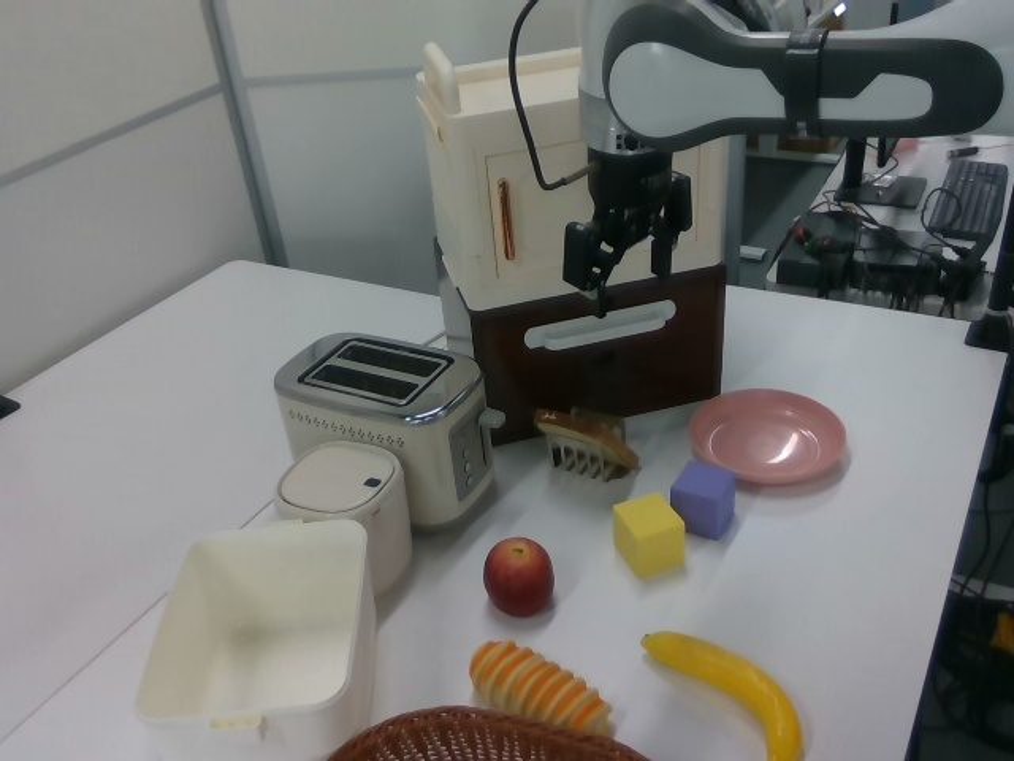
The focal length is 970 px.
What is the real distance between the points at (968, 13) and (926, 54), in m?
0.038
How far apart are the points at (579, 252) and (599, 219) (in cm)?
3.8
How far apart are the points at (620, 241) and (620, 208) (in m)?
0.037
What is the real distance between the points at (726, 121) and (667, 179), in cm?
20.2
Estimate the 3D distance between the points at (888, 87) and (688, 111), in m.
0.127
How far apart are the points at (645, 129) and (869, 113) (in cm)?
14.9
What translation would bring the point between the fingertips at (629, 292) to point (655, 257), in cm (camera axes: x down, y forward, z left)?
-3.6, 1.4, -2.7
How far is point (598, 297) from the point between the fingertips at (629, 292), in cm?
5.6
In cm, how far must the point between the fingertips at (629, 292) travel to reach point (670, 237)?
6.7
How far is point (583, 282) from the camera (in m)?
0.879
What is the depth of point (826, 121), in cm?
62.1
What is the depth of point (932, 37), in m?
0.577
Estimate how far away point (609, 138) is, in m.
0.809
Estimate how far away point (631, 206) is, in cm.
85.1
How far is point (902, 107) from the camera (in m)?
0.594
